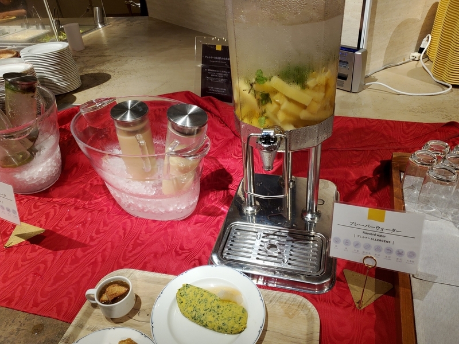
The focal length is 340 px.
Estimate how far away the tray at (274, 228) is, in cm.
80.6
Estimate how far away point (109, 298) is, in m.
0.62
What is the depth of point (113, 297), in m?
0.62
